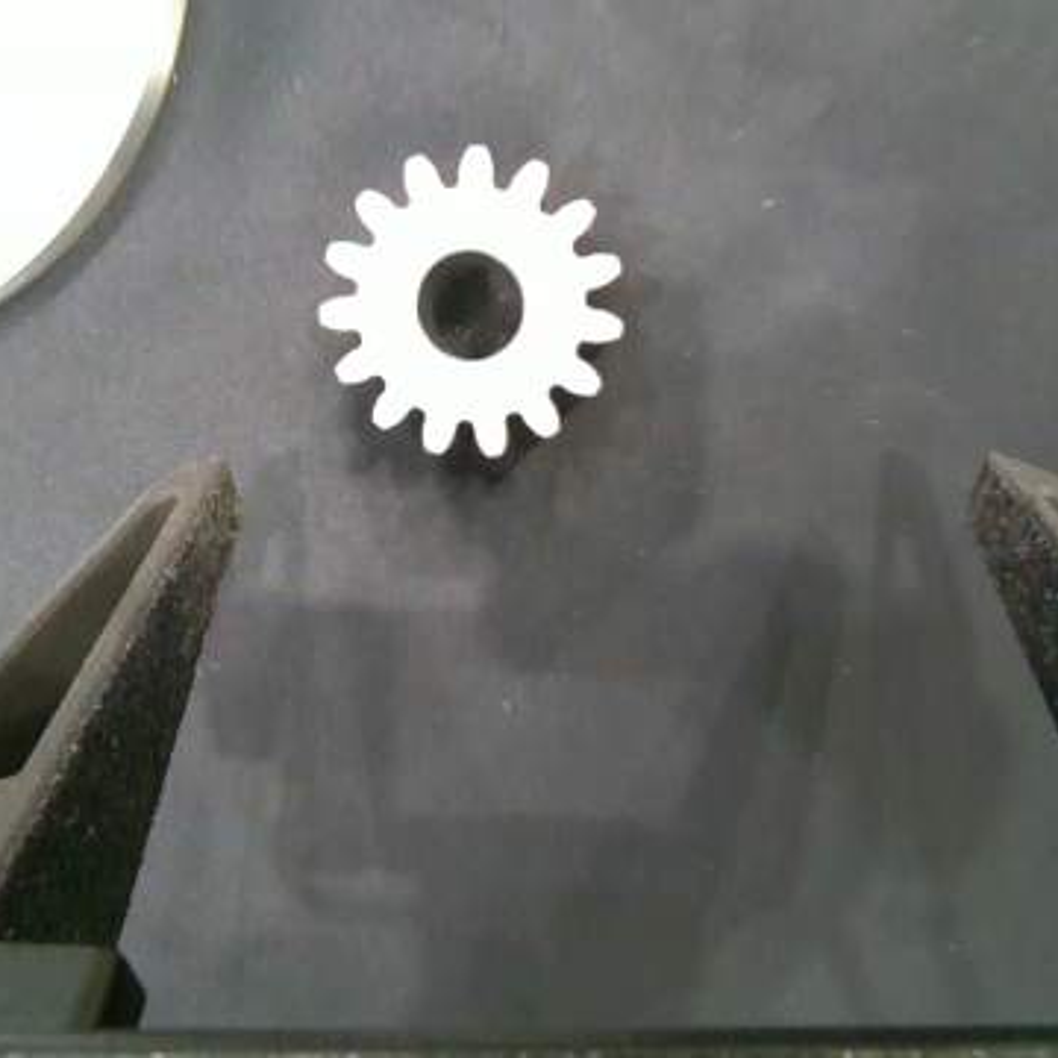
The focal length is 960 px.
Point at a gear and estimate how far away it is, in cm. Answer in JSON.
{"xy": [480, 218], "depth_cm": 13.2}
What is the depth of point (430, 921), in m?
0.18
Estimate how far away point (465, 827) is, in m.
0.17
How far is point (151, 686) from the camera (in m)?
0.10
